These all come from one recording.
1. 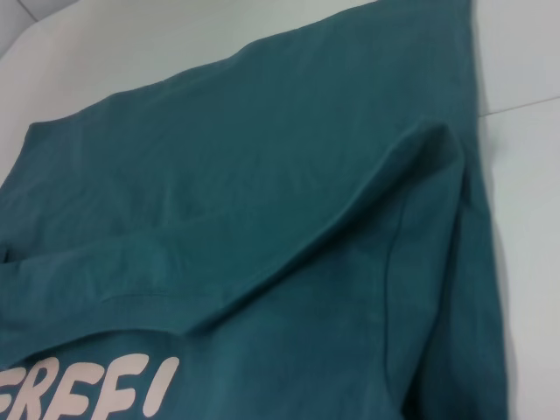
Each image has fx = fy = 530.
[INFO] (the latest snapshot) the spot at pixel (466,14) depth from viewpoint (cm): 40.3
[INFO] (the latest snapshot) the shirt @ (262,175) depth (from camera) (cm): 39.0
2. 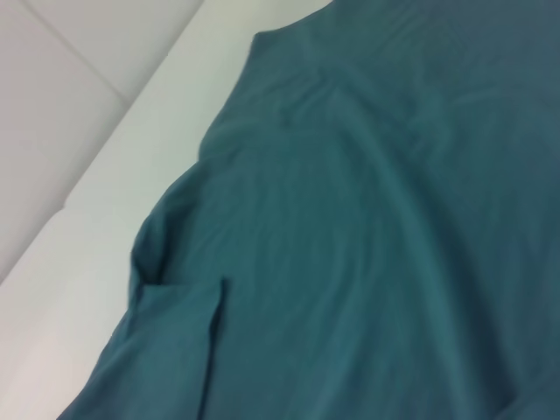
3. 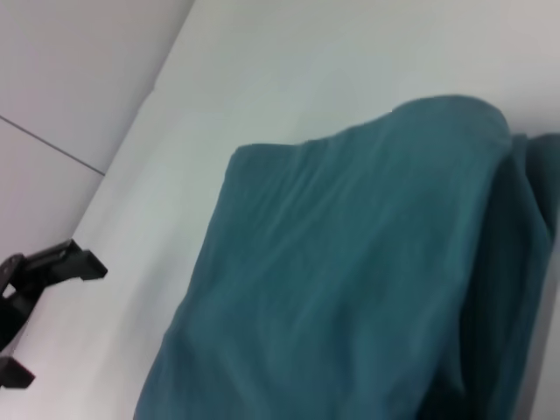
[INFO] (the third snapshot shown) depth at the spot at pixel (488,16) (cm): 33.9
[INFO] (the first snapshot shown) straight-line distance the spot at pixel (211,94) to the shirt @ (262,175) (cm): 16.0
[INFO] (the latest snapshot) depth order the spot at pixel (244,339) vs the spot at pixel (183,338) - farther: spot at pixel (183,338)
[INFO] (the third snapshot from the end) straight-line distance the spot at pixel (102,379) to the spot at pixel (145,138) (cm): 25.7
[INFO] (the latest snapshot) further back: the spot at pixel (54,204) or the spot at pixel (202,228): spot at pixel (54,204)
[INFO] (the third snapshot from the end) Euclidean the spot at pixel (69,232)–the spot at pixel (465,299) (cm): 34.9
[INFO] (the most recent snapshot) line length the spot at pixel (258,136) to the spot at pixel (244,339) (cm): 21.8
